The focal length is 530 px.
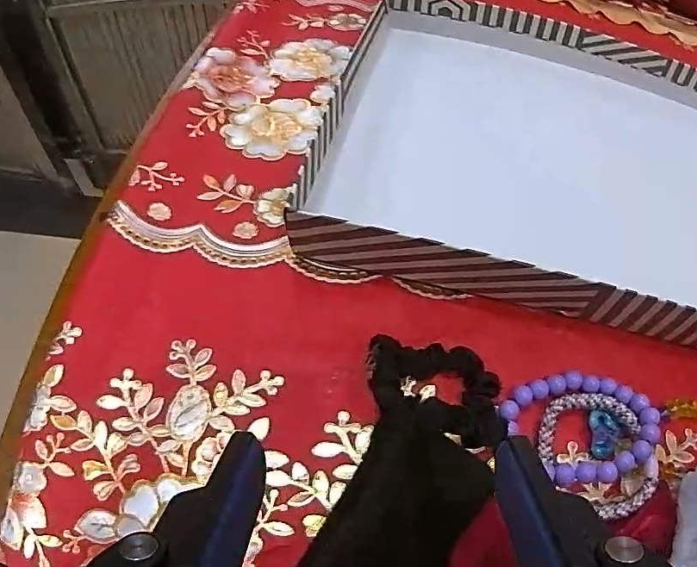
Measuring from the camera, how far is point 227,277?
0.862 feet

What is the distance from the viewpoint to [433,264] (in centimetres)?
23.9

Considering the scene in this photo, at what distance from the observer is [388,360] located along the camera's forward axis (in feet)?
0.73

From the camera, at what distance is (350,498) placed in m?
0.18

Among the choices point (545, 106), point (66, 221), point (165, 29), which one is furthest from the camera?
point (66, 221)

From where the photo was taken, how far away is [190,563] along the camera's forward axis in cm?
7.4

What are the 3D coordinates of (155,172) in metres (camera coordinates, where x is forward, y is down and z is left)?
(0.286, -0.064, 0.110)

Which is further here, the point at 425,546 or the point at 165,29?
the point at 165,29

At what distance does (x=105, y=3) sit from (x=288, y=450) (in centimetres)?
101.6

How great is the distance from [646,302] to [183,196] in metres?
0.25

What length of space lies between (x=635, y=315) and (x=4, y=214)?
163.6cm

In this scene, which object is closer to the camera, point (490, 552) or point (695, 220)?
point (490, 552)

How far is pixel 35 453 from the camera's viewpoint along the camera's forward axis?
20.4 centimetres

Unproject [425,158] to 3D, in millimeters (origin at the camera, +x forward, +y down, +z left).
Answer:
(303, -73, -44)

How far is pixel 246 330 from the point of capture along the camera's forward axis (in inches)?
9.77

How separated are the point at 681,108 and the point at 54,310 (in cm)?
45.0

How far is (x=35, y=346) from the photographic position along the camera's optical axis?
9.50 inches

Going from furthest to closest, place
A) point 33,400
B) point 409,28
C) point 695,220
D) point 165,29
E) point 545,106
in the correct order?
1. point 165,29
2. point 409,28
3. point 545,106
4. point 695,220
5. point 33,400

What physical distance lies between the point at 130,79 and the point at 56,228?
1.681 ft

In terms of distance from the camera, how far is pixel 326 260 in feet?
0.86

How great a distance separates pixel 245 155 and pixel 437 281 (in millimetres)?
140

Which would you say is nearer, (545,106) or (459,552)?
(459,552)

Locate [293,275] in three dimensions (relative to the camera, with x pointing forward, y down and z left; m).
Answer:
(0.263, -0.004, 0.027)
